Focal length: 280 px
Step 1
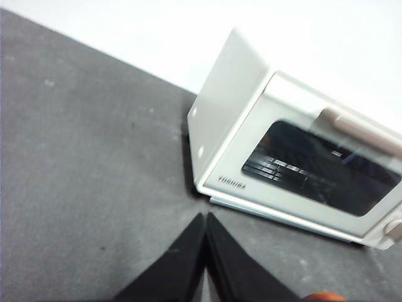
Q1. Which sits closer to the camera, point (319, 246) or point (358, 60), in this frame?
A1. Point (319, 246)

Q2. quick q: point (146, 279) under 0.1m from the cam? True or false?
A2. True

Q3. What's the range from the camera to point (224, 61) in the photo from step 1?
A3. 0.439m

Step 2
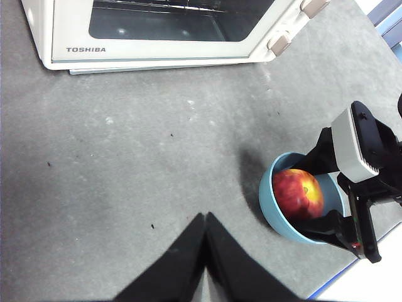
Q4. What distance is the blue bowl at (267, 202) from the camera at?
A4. 0.348m

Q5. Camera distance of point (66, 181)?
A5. 0.298m

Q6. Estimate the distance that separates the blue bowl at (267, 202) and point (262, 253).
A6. 0.069m

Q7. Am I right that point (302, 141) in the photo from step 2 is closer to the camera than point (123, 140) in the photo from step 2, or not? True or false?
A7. False

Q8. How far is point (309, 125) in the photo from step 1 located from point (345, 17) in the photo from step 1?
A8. 0.506m

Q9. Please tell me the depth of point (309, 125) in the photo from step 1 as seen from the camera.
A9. 0.334m

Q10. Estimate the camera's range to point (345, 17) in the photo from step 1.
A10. 0.688m

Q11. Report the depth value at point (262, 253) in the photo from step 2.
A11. 0.364m

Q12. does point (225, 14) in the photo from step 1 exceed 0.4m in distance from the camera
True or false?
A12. True

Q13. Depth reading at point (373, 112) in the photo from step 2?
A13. 0.661m

